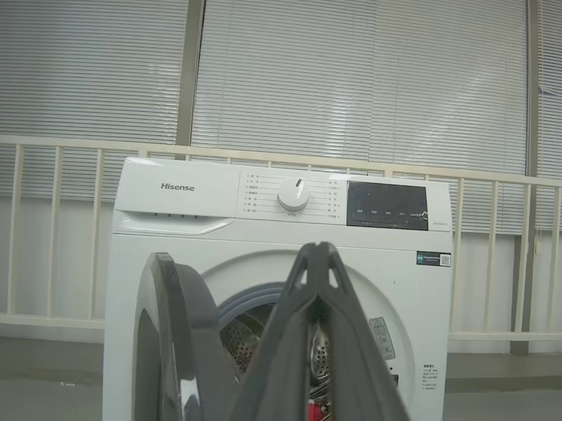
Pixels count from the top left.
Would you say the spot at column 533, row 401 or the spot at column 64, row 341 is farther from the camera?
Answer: spot at column 64, row 341
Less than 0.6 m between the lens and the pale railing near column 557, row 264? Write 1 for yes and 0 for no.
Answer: 0
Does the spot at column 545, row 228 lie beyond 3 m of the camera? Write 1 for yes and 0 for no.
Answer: 0
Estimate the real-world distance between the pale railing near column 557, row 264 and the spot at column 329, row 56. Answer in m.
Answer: 1.72
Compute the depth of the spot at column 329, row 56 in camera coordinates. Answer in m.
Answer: 1.51
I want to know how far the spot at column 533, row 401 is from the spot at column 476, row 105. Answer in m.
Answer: 1.52
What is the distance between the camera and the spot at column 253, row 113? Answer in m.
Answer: 1.51
